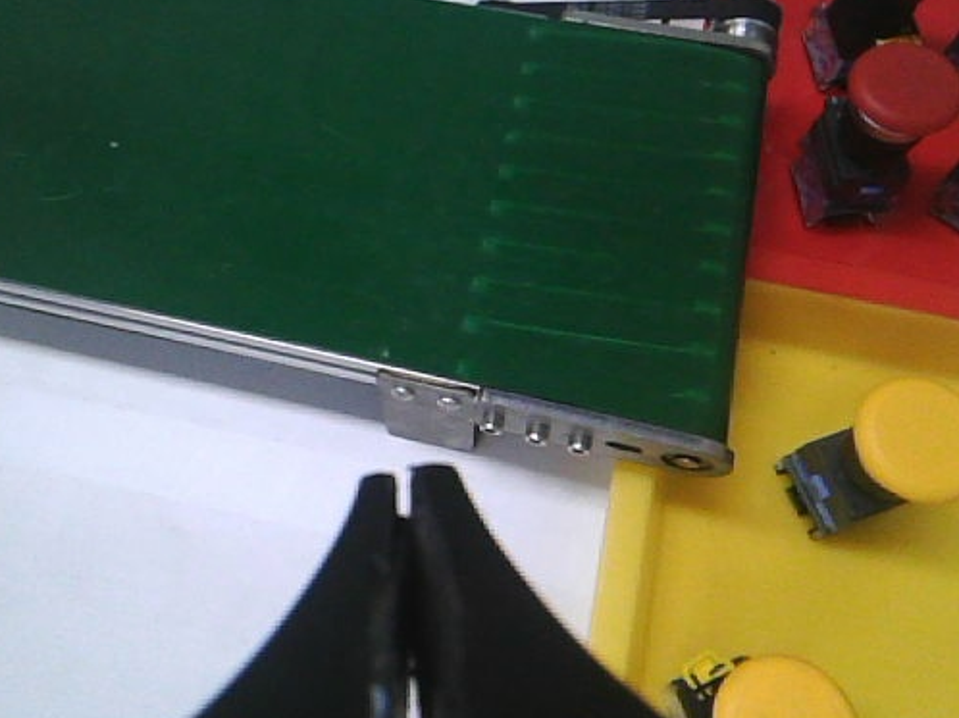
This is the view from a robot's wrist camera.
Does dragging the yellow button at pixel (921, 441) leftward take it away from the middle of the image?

No

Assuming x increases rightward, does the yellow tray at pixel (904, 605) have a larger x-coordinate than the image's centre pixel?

Yes

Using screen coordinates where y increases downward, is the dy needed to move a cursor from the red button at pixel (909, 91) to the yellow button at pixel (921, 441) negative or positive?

Positive

